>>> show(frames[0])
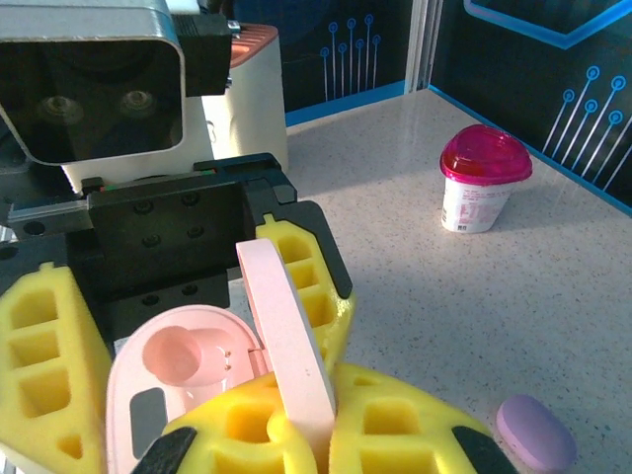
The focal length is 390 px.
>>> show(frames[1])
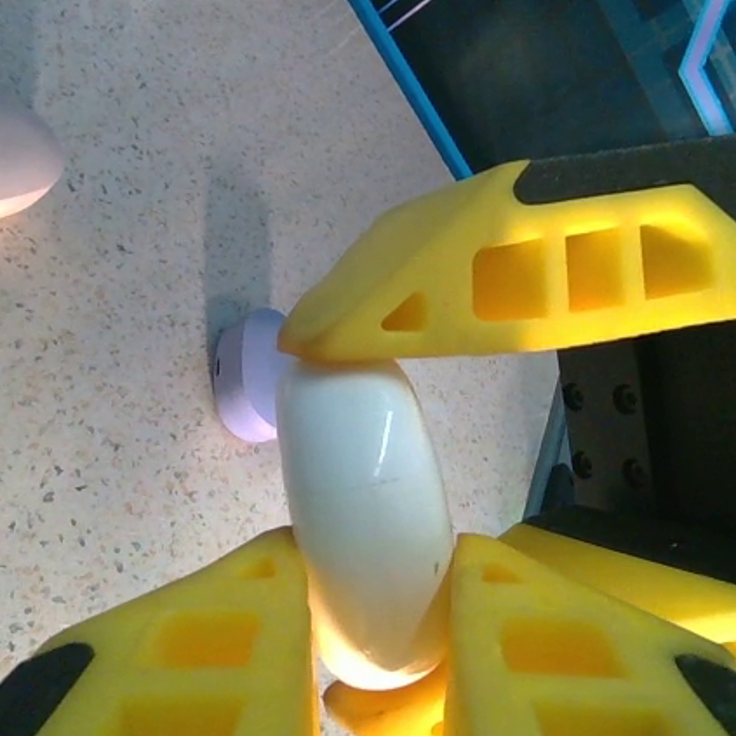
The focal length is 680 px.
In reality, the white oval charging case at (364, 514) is 19 mm wide.
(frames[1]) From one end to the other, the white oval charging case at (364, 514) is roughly 39 mm.
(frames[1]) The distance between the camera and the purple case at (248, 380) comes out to 283 mm.
